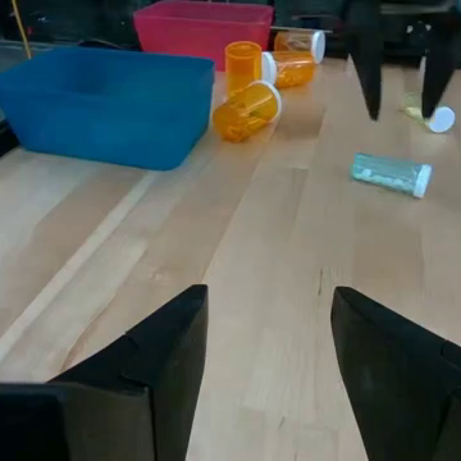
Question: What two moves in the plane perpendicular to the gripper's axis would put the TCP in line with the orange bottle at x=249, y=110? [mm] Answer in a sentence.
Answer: In the gripper's frame, pointing the fingers straight at the orange bottle at x=249, y=110 calls for a shift of 4 mm to the right and 30 mm up.

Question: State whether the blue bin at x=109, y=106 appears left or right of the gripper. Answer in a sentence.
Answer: To line up with the blue bin at x=109, y=106, the gripper must shift left.

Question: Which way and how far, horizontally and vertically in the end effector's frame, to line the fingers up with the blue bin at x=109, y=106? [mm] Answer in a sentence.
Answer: To center the blue bin at x=109, y=106 on the tool axis, the gripper moves 115 mm to the left and 38 mm up.

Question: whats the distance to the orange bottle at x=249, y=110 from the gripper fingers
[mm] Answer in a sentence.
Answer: The distance separating the orange bottle at x=249, y=110 from the fingertips is 341 mm.

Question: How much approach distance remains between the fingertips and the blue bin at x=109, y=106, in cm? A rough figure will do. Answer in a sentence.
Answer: In the gripper's forward direction, the gap from the tips to the blue bin at x=109, y=106 measures 26 cm.

